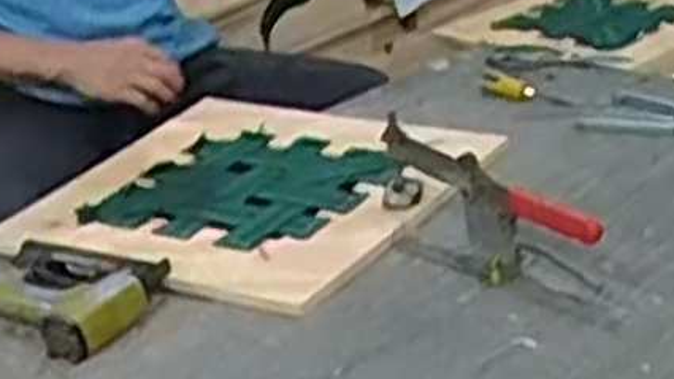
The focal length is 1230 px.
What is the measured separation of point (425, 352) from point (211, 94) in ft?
2.326

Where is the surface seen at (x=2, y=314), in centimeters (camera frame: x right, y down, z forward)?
(-31.2, 11.9, 121.6)

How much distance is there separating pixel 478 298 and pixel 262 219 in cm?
29.8

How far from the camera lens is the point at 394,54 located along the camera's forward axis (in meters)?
2.851

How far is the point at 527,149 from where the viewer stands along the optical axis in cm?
138.8

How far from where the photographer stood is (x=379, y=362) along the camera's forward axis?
3.435ft

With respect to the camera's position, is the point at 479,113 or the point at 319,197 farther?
the point at 479,113

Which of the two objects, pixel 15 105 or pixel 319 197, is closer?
pixel 319 197

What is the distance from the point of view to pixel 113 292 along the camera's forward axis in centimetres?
114.1

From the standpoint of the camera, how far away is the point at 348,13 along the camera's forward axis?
2.696 m

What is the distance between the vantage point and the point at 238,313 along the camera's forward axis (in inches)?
45.37

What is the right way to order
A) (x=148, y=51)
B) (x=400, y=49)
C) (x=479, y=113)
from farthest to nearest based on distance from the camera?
1. (x=400, y=49)
2. (x=148, y=51)
3. (x=479, y=113)

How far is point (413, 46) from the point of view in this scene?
2774 mm

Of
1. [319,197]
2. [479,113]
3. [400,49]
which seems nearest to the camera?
[319,197]

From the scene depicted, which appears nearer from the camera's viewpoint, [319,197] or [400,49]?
[319,197]

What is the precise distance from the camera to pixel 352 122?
1491 millimetres

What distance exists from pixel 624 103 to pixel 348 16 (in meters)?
1.306

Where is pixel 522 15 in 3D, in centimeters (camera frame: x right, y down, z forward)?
(33.9, -32.0, 224.5)

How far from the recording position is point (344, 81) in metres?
1.614

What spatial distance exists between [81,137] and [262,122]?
0.971ft

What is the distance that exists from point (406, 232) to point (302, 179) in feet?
0.604

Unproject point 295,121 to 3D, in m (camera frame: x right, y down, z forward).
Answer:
(-0.048, -0.082, 1.519)

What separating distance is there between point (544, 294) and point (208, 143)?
541mm
